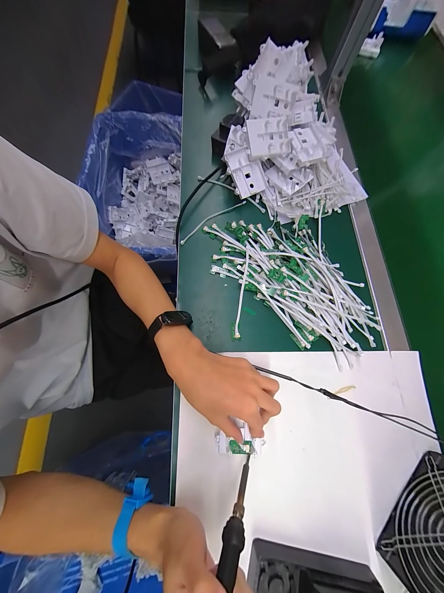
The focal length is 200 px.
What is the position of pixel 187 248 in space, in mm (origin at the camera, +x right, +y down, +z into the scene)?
(-64, -89, 376)

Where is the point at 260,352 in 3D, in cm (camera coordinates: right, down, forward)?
(6.3, 9.0, 32.6)

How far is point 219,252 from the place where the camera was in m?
0.371

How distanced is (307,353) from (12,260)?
41.4 centimetres

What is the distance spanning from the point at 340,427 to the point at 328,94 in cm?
69.5

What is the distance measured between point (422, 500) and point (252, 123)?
59.5 centimetres

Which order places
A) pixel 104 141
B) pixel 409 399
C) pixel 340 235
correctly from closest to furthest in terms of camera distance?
pixel 409 399 < pixel 340 235 < pixel 104 141

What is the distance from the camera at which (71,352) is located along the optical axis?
37.8cm

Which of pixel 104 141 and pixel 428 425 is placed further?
pixel 104 141

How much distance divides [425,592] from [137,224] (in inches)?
37.09

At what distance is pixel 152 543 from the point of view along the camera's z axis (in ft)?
0.722

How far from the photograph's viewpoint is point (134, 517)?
0.242 meters

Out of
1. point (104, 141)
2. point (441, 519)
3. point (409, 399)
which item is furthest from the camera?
point (104, 141)

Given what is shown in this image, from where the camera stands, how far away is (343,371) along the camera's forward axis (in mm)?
321

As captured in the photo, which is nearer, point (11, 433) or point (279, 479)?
point (279, 479)

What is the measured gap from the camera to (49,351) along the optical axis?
357 mm

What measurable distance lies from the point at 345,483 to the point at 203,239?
0.446m

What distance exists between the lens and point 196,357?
25.3 centimetres

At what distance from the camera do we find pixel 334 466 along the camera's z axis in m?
0.301

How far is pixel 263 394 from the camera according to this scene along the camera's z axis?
25.1 cm

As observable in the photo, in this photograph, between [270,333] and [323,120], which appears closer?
[270,333]

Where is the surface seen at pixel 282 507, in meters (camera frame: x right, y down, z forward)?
(0.082, 0.285, 0.273)

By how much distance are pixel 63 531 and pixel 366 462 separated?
0.418 meters
